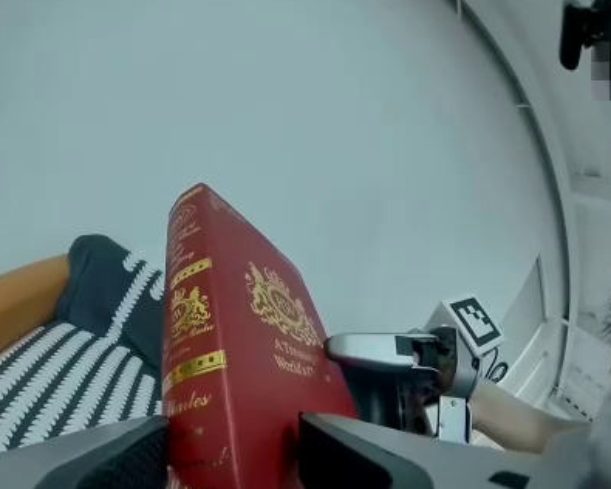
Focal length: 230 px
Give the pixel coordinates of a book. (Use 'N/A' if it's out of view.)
(240, 429)
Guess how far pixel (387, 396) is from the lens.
Its depth is about 21.1 cm.
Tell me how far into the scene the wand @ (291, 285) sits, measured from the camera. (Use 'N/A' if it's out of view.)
N/A
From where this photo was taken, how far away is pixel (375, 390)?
It's roughly 21.3 cm from the lens.
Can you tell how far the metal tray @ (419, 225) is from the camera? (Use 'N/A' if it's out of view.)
N/A
